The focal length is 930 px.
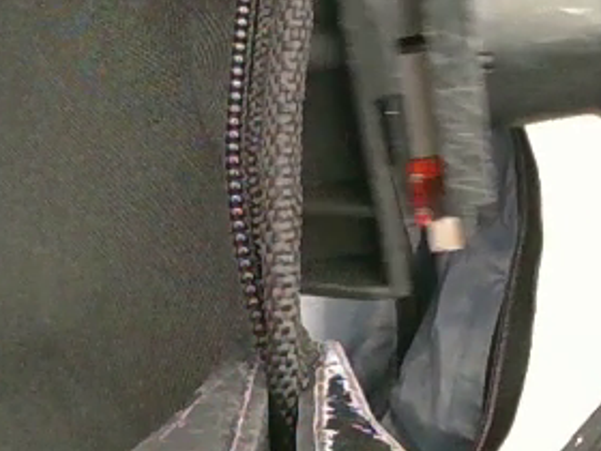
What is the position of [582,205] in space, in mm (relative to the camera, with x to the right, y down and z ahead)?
(139, -10, 451)

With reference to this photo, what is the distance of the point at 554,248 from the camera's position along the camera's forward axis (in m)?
0.441

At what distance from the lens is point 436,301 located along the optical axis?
333mm

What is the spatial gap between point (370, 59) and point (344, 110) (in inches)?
0.71

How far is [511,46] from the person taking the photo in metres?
0.206

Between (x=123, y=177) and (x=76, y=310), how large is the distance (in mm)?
38

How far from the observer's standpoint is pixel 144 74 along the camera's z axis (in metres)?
0.196

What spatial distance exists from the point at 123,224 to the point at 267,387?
101 millimetres

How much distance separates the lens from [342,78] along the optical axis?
20.7cm

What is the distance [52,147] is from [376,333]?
154mm

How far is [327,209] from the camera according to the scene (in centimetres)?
22.5

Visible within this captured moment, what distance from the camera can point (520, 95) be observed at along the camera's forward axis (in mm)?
214

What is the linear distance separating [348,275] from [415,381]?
0.120 meters

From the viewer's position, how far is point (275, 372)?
0.120m

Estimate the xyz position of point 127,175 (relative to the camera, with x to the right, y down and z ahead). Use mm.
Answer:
(-38, -11, 206)

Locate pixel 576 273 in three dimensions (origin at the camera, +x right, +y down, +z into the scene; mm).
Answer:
(134, 23, 444)

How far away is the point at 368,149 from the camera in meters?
0.210
